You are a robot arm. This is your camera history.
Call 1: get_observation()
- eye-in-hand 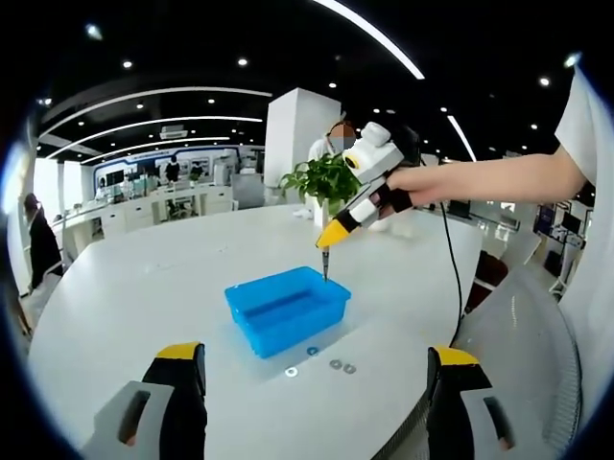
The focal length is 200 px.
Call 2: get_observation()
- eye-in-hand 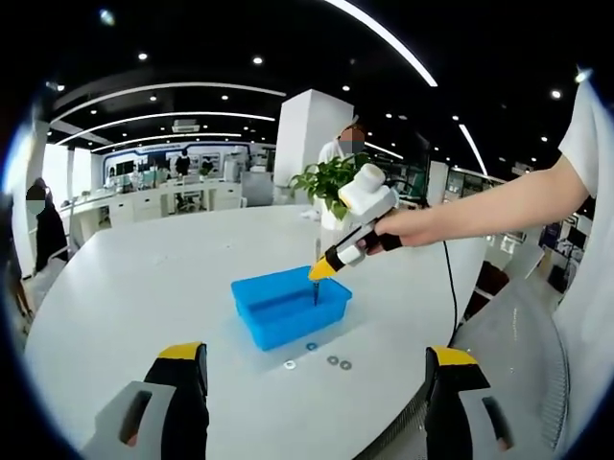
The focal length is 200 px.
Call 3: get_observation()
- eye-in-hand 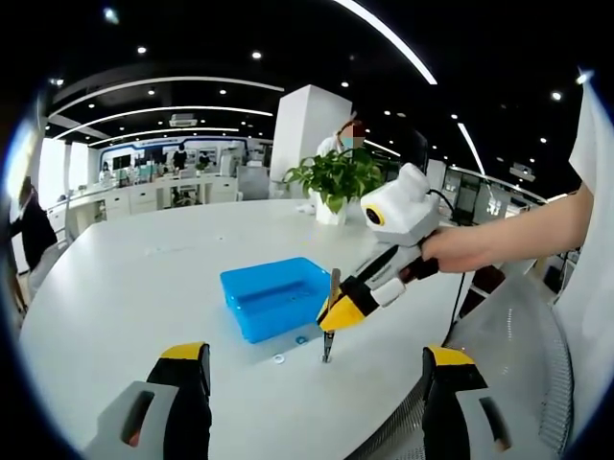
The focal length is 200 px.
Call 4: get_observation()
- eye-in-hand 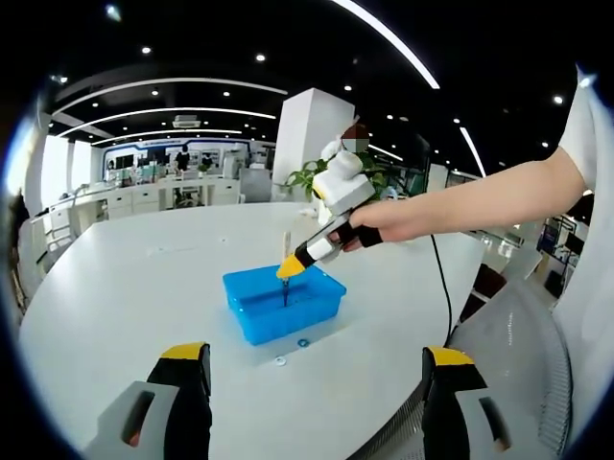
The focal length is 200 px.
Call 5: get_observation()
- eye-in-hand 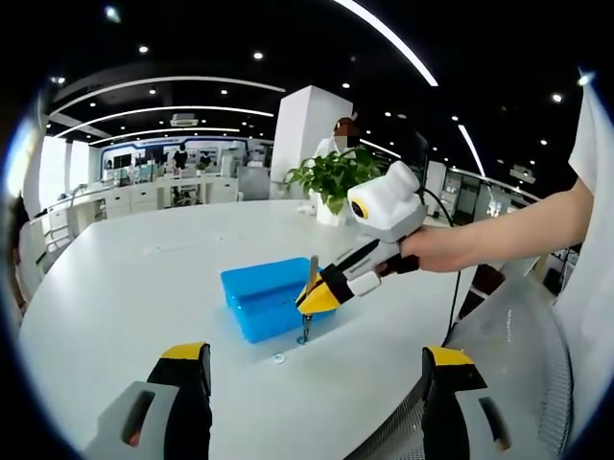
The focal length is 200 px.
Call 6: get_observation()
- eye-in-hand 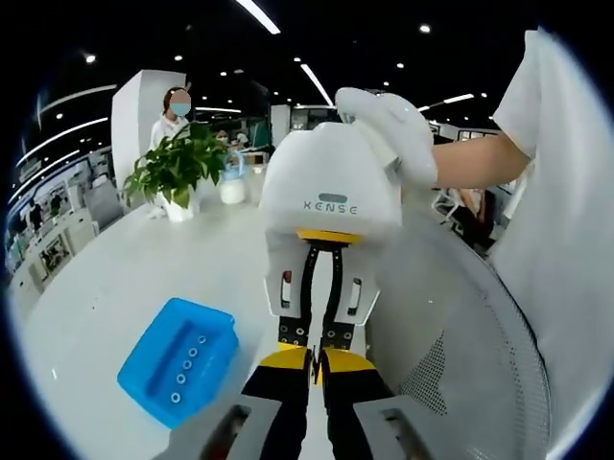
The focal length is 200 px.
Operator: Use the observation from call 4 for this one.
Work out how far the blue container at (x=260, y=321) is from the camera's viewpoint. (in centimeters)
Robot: Approximately 23.2 cm
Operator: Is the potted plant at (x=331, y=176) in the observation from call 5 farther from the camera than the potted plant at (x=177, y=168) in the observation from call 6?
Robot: Yes
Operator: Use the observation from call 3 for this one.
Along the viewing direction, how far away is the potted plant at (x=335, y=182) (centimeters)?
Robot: Approximately 72.4 cm
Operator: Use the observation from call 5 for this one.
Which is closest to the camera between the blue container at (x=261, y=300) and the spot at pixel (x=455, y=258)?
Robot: The spot at pixel (x=455, y=258)
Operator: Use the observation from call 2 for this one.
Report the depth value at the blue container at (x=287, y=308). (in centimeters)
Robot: Approximately 35.0 cm
